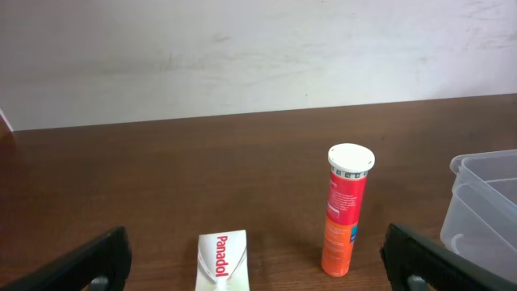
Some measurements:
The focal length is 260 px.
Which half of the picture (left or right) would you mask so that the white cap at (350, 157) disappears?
Right.

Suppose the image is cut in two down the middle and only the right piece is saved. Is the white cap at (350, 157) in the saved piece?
Yes.

